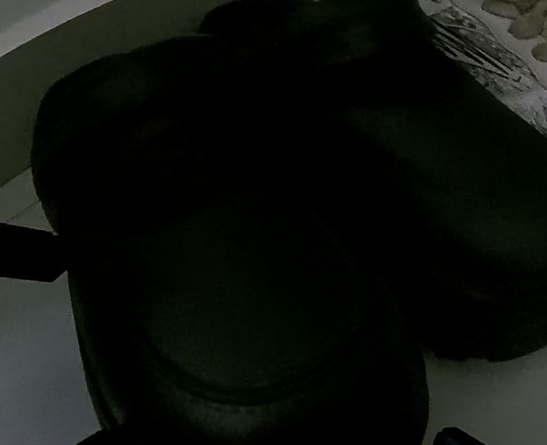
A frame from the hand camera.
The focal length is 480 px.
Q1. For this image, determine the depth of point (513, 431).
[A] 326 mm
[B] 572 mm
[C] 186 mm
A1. C

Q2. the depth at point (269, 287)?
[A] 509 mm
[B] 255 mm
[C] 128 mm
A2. C

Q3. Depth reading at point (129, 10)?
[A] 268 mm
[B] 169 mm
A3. A

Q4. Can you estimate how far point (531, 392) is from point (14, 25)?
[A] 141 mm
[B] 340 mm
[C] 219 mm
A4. B

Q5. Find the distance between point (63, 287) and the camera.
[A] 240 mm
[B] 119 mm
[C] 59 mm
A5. A

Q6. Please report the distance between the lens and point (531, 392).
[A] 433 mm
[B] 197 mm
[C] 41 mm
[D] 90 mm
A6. B

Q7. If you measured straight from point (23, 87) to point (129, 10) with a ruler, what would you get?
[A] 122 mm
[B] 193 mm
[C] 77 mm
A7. C

